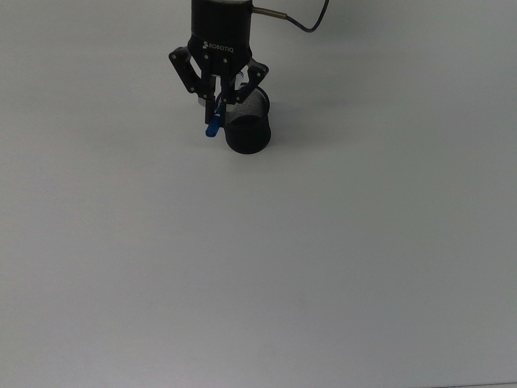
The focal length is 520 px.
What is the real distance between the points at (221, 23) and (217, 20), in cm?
0.6
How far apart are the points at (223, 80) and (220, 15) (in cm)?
9.1
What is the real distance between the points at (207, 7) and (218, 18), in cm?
1.8
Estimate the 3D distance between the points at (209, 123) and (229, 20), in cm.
16.0
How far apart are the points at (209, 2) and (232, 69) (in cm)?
8.8
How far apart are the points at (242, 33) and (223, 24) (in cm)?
3.0
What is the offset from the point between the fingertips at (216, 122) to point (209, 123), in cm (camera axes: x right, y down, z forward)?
-0.8, 0.2, -0.8
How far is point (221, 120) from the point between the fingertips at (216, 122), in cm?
1.8
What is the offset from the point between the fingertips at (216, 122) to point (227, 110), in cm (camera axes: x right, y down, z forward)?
2.0, -1.5, -2.1
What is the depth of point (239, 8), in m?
0.627
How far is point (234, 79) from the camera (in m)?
0.707
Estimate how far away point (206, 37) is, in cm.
63.6
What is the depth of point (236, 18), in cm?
62.9
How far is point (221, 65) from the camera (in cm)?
67.1
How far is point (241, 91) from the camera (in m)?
0.693
